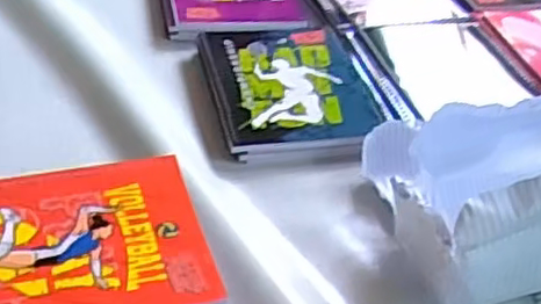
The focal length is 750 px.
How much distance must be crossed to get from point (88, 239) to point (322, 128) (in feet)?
0.87

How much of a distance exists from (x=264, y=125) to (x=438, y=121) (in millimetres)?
158

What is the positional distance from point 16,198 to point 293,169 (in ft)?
0.80

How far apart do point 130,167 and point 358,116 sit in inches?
9.46

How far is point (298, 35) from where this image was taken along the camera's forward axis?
0.83 metres

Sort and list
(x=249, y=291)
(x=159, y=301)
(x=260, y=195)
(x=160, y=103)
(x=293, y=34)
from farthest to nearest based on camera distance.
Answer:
(x=293, y=34)
(x=160, y=103)
(x=260, y=195)
(x=249, y=291)
(x=159, y=301)

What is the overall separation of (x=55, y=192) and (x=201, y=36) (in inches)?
12.30

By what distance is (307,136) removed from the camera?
68.9cm

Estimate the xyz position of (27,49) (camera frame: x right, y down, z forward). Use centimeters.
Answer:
(-25.5, -10.8, 79.4)

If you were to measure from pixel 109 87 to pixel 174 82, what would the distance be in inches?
2.57

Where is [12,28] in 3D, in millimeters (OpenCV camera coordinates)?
(-280, -134, 821)

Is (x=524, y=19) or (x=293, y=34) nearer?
(x=293, y=34)

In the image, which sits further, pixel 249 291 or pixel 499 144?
pixel 499 144

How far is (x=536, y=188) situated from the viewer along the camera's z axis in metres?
0.49

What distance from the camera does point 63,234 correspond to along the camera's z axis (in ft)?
1.70

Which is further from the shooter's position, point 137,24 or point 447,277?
point 137,24

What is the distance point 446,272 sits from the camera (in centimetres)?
51.4

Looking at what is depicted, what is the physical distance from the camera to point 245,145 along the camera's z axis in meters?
0.68

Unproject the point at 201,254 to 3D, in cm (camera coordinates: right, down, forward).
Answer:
(-4.8, 7.1, 51.6)

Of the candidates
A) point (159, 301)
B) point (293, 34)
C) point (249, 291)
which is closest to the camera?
point (159, 301)

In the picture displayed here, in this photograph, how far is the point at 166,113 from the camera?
0.72 metres

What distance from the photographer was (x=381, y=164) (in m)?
0.66

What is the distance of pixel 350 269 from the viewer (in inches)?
23.29
